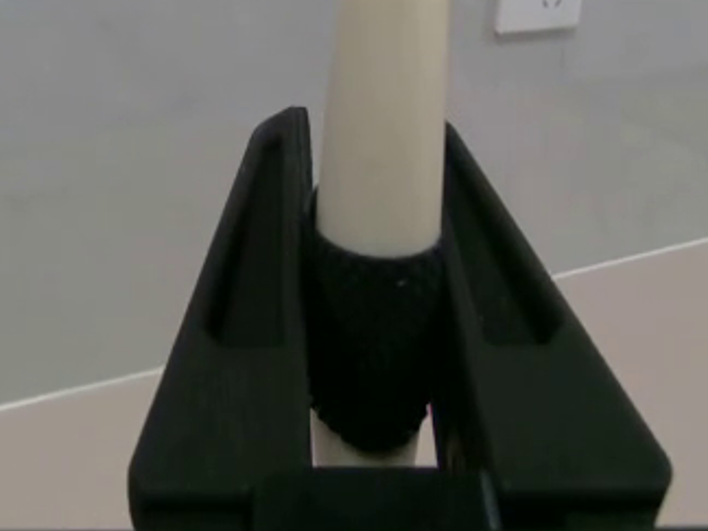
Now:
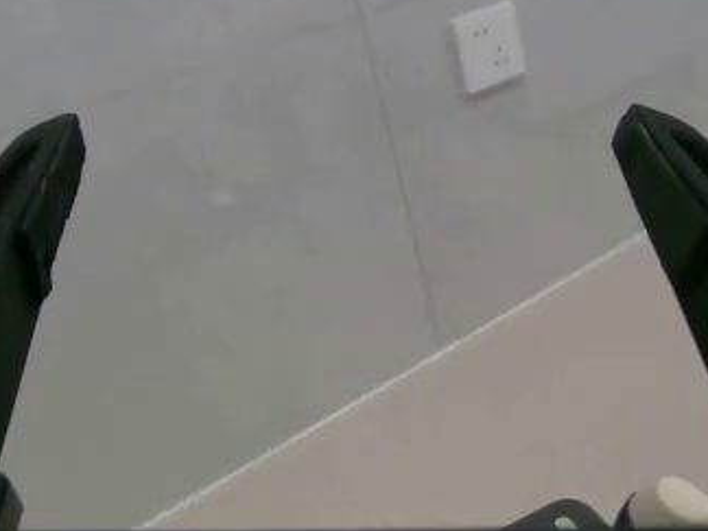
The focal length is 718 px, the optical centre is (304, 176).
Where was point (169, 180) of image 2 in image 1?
[70, 28]
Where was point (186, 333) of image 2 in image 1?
[53, 221]
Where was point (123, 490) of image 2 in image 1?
out of view
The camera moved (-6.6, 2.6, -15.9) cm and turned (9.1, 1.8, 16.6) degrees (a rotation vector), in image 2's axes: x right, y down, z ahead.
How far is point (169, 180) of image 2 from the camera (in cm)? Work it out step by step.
Match in image 1: (70, 28)
Lens distortion: small
Corrected for the turn = (70, 28) rotated by (-9.1, -1.8, -16.6) degrees = (32, 217)
Parallax in x = 32 − 169 = -137 px
Pixels from centre = 32 − 304 = -272 px
Depth = (focal length × move right − pixels from centre × move ahead) ÷ parallax = (718 × (-6.6) − (-272) × (-15.9)) ÷ (-137) = (-4738.8 − 4324.8) ÷ (-137) = -9063.6 ÷ (-137) = 66.2 cm
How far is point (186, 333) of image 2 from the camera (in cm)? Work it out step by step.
Match in image 1: (53, 221)
Lens distortion: small
Corrected for the turn = (53, 221) rotated by (-9.1, -1.8, -16.6) degrees = (61, 414)
Parallax in x = 61 − 186 = -125 px
Pixels from centre = 61 − 304 = -243 px
Depth = (focal length × move right − pixels from centre × move ahead) ÷ parallax = (718 × (-6.6) − (-243) × (-15.9)) ÷ (-125) = (-4738.8 − 3863.7) ÷ (-125) = -8602.5 ÷ (-125) = 68.8 cm
